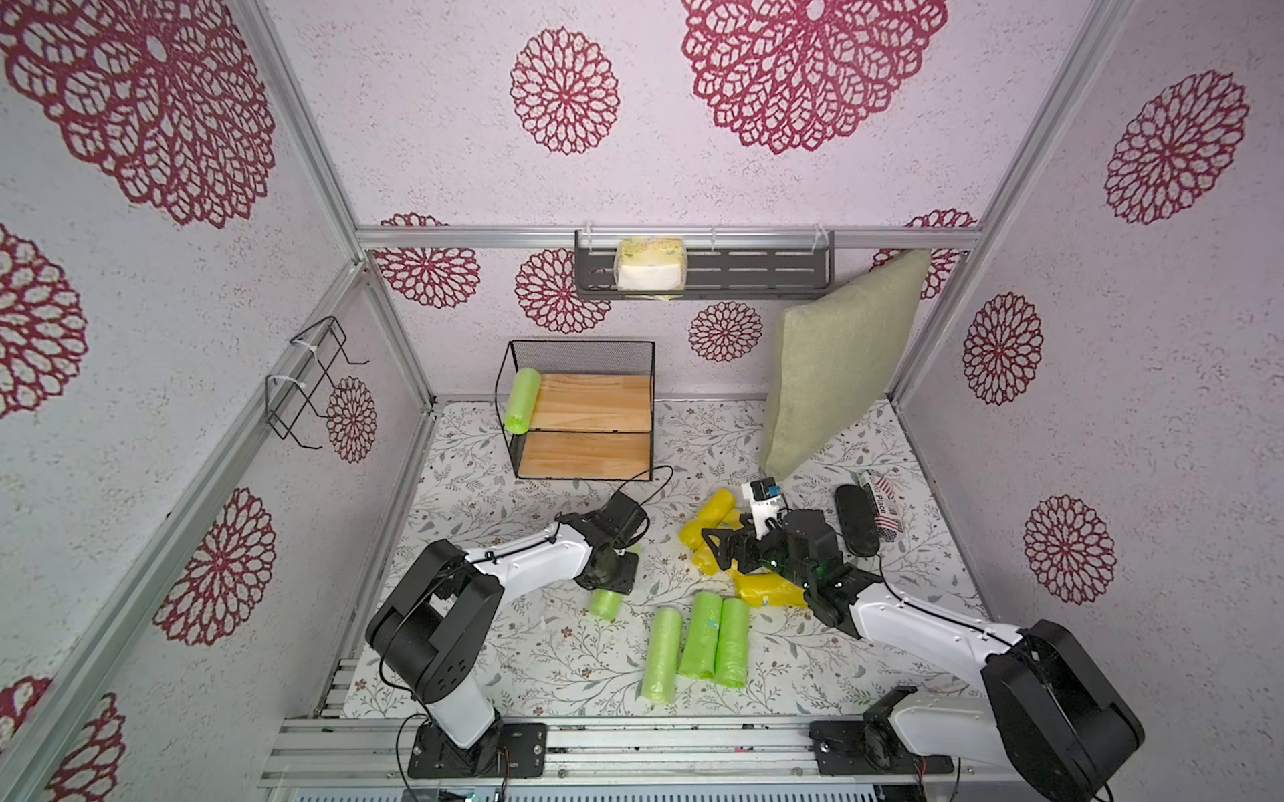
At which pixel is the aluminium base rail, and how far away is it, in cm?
(578, 750), 76.4 cm
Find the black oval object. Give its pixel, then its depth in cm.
(861, 499), 103.3 cm
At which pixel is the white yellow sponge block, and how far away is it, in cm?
(645, 266), 92.4 cm
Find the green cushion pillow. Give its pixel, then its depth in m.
(840, 346), 0.859 m
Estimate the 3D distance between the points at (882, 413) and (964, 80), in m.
0.663
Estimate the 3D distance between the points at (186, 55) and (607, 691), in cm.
103.5
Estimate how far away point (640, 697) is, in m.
0.801
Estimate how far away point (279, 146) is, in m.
0.772
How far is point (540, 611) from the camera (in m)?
0.897
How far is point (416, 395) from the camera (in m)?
1.233
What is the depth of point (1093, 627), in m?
0.748
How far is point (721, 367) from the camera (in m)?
1.231
